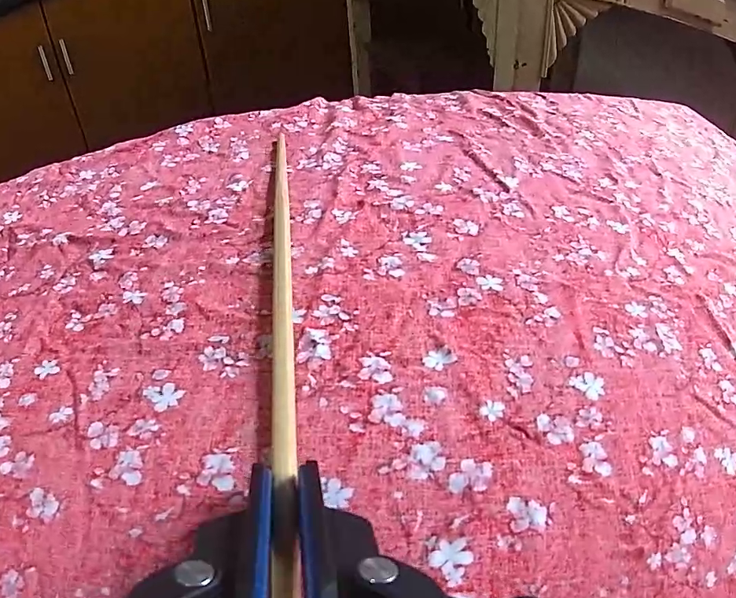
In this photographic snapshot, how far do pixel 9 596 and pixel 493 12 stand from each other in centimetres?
74.4

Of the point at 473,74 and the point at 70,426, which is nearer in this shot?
the point at 70,426

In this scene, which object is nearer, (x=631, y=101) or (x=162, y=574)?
(x=162, y=574)

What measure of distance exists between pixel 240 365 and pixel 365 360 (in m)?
0.041

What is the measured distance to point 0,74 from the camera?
2.905ft

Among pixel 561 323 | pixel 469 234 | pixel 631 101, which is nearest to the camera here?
pixel 561 323

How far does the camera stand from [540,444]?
0.135 metres

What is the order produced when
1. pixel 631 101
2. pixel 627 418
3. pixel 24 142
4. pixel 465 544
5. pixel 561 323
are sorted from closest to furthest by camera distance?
1. pixel 465 544
2. pixel 627 418
3. pixel 561 323
4. pixel 631 101
5. pixel 24 142

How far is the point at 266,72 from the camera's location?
48.03 inches

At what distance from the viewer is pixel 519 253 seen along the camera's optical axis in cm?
20.1

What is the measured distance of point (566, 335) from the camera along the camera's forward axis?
0.551 feet

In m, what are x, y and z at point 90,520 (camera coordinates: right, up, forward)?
(-0.077, -0.062, 0.110)

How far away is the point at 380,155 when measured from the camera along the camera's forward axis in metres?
0.258

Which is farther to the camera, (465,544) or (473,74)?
(473,74)

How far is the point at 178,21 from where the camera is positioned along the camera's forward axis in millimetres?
1023

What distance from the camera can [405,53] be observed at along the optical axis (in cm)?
96.5

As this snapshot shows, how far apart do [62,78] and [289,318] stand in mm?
1259

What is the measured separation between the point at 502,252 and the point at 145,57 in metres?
1.216

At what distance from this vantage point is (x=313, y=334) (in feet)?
0.537

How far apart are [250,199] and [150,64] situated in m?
1.139

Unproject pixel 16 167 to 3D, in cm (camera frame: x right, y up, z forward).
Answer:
(-96.5, 41.5, 107.4)

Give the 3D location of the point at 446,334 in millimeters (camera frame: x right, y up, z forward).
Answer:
(27, -12, 166)

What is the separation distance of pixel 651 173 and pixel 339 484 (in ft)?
0.936
